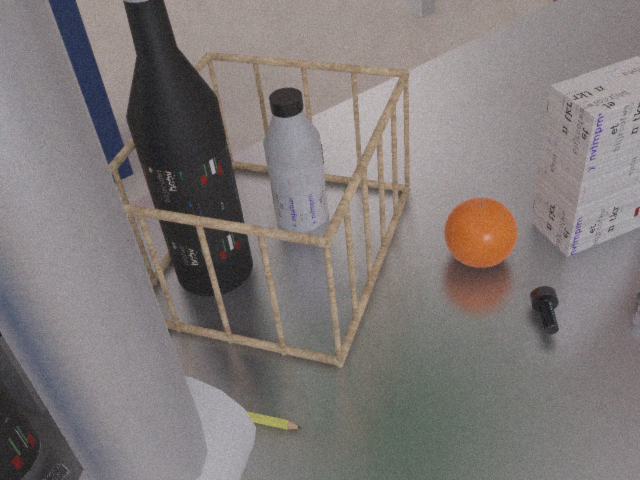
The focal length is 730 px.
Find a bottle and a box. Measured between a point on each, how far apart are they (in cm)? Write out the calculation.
Bottle: at (295, 165), depth ≈ 67.0 cm
Box: at (590, 159), depth ≈ 61.2 cm
Gap across the image ≈ 25.1 cm
Depth gap = 67.0 - 61.2 = 5.8 cm
Straight-line distance = √(gap across the image² + depth gap²) = √(25.1² + 5.8²) = 25.8 cm
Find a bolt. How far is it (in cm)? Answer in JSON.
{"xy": [546, 307], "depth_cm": 62.4}
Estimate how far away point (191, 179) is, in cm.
59.9
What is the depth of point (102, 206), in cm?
25.4
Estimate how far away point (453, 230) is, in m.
0.662
